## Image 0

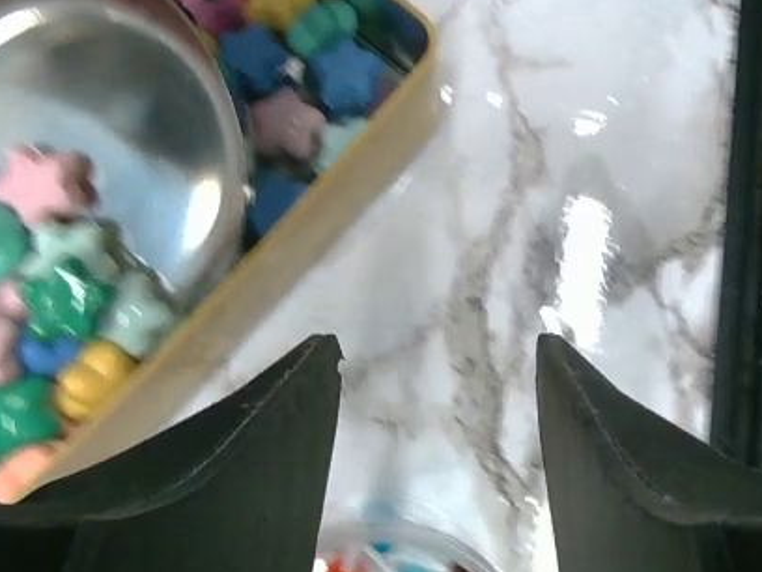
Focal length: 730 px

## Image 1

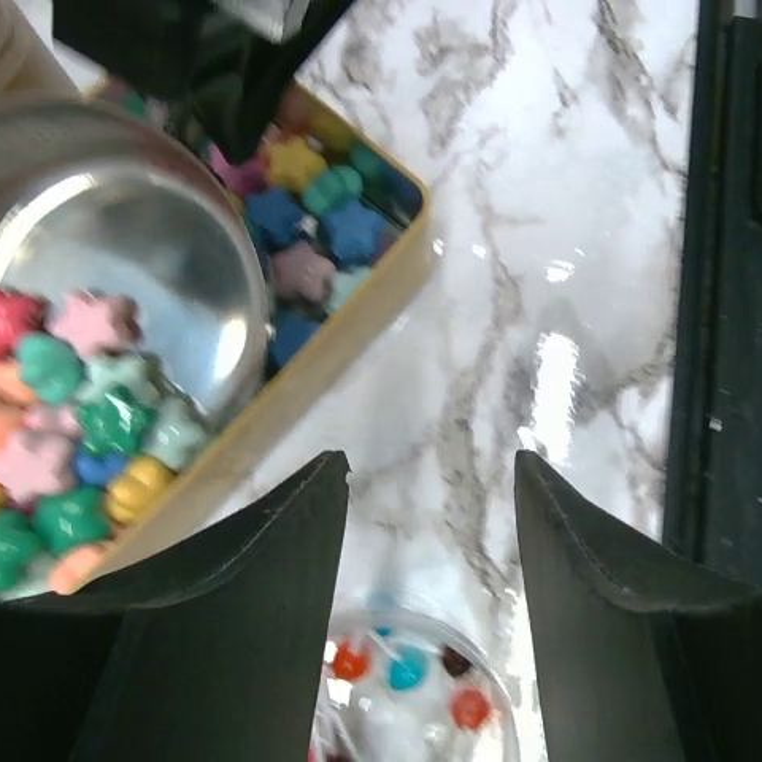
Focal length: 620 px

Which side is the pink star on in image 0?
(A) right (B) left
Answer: B
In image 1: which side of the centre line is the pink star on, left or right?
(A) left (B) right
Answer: A
